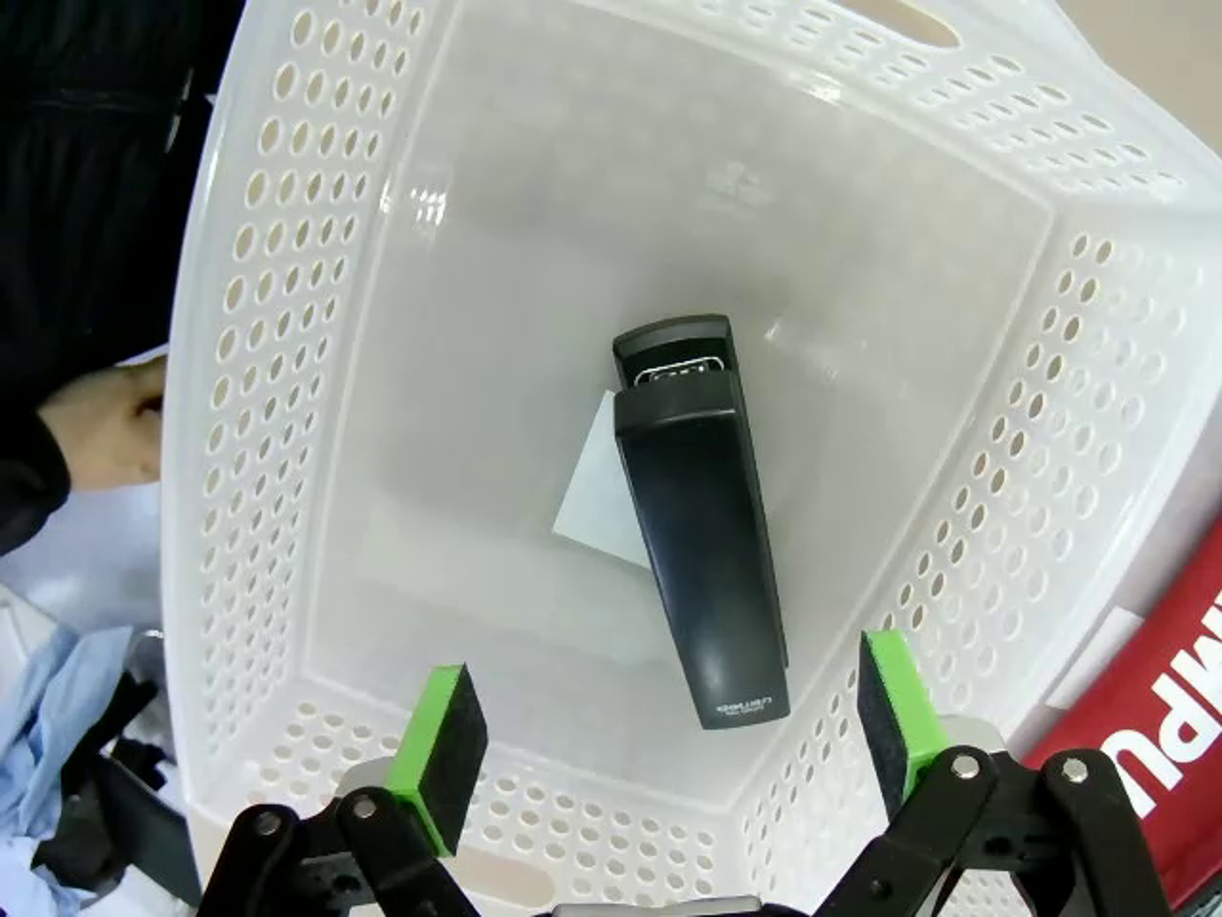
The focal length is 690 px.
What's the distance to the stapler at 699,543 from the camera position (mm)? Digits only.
161
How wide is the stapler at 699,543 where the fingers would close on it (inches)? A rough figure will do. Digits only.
1
